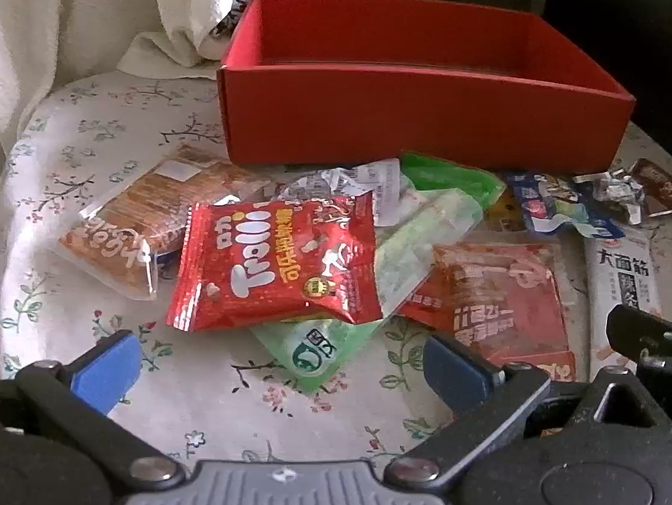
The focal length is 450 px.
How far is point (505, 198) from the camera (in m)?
0.265
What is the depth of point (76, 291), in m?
0.246
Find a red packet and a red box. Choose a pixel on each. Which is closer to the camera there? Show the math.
Red packet: pixel (254, 263), depth ≈ 22.0 cm
Red box: pixel (341, 79), depth ≈ 24.8 cm
Depths: 22.0 < 24.8
Closer: red packet
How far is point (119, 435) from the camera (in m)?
0.068
